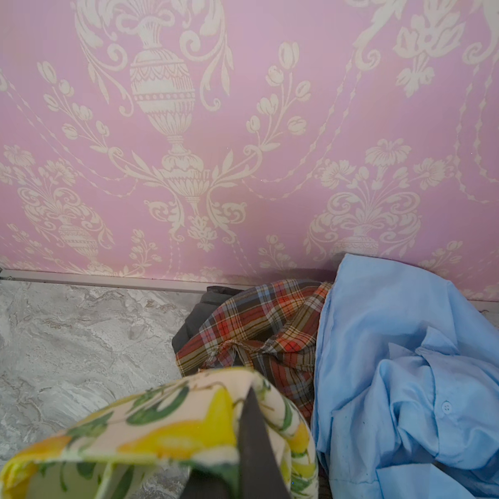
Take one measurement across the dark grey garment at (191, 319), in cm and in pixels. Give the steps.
True span ≈ 13.0 cm
Opposite edges: (171, 340), (226, 287)
Apparent span = √((226 − 171)² + (340 − 287)²) = 76 px
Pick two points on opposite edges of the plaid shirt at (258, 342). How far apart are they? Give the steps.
True span ≈ 17.2 cm
Opposite edges: (198, 333), (315, 351)
Apparent span = √((315 − 198)² + (351 − 333)²) = 118 px
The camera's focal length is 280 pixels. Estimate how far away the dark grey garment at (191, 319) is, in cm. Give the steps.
Depth = focal length × true span / apparent span = 280 × 13.0 / 76 = 47.9 cm
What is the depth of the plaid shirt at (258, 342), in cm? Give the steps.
Depth = focal length × true span / apparent span = 280 × 17.2 / 118 = 40.8 cm
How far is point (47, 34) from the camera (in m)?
0.32
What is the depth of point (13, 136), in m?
0.43
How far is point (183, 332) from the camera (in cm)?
45.6
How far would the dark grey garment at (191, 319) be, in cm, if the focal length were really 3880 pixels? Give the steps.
Depth = focal length × true span / apparent span = 3880 × 13.0 / 76 = 663.7 cm
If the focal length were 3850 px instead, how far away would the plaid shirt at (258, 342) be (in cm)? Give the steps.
Depth = focal length × true span / apparent span = 3850 × 17.2 / 118 = 561.2 cm
